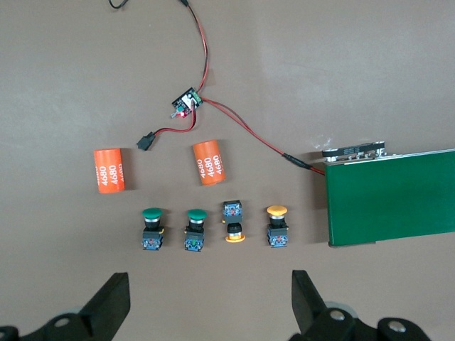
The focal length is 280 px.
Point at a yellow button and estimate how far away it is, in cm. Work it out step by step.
Location: (277, 209)
Edges: (266, 210), (286, 210)
Size in the image = 286 − 266 = 20 px
Actual size ≈ 3.8 cm
Distance from the camera = focal length × actual size ÷ size in the image = 280 × 3.8 ÷ 20 = 53.2 cm
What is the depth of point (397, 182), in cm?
47.8
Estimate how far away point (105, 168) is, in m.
0.50
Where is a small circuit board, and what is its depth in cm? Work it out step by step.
Location: (190, 99)
Edges: (170, 116), (197, 94)
Size in the image = √((197 − 170)² + (116 − 94)²) = 35 px
Actual size ≈ 6.6 cm
Distance from the camera = focal length × actual size ÷ size in the image = 280 × 6.6 ÷ 35 = 52.8 cm
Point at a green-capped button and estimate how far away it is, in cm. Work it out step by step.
Location: (151, 213)
Edges: (142, 213), (161, 213)
Size in the image = 161 − 142 = 19 px
Actual size ≈ 3.6 cm
Distance from the camera = focal length × actual size ÷ size in the image = 280 × 3.6 ÷ 19 = 53.1 cm
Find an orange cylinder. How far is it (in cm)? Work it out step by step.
Location: (108, 159)
Edges: (106, 149), (112, 192)
Size in the image = √((112 − 106)² + (192 − 149)²) = 43 px
Actual size ≈ 8.0 cm
Distance from the camera = focal length × actual size ÷ size in the image = 280 × 8.0 ÷ 43 = 52.1 cm
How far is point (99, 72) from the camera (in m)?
0.51
